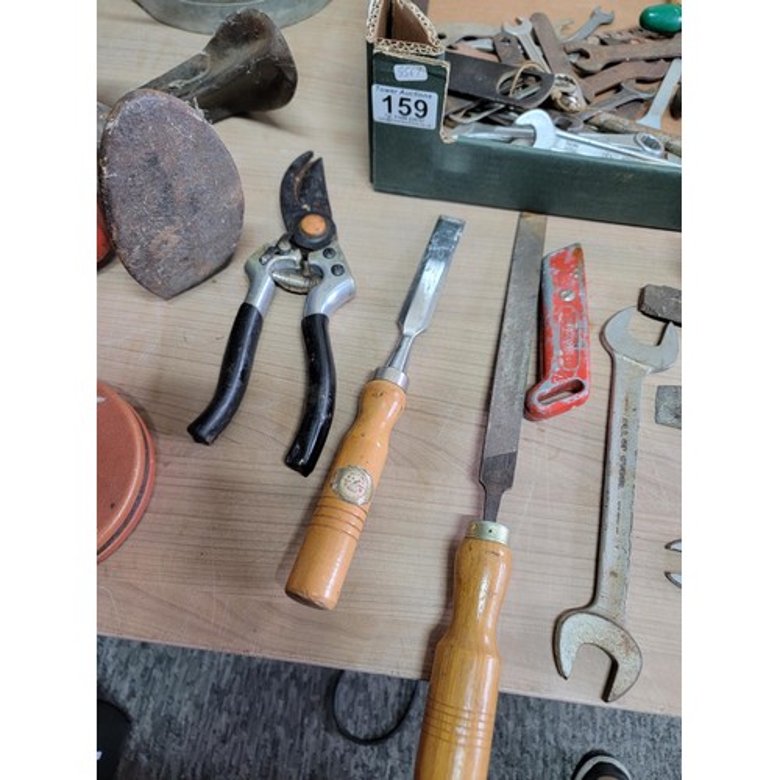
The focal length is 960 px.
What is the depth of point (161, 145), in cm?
61.3
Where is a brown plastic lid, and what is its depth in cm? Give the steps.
Position in the image: (120, 470)
Edge pixels: (114, 551), (120, 397)
Size in pixels = √((120 − 114)² + (551 − 397)²) = 154 px
Actual size ≈ 9.7 cm
Depth = focal length × actual size ÷ size in pixels = 960 × 9.7 ÷ 154 = 60.5 cm
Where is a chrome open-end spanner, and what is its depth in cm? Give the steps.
Position in the image: (616, 510)
Edge pixels: (604, 698), (635, 311)
Size in pixels = √((635 − 604)² + (698 − 311)²) = 388 px
Actual size ≈ 25.1 cm
Depth = focal length × actual size ÷ size in pixels = 960 × 25.1 ÷ 388 = 62.1 cm
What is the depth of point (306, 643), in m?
0.593
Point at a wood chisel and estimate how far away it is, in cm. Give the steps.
Position in the image: (367, 440)
Edge pixels: (308, 602), (451, 219)
Size in pixels = √((451 − 308)² + (602 − 219)²) = 409 px
Actual size ≈ 25.8 cm
Depth = focal length × actual size ÷ size in pixels = 960 × 25.8 ÷ 409 = 60.6 cm
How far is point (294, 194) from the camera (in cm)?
72.7
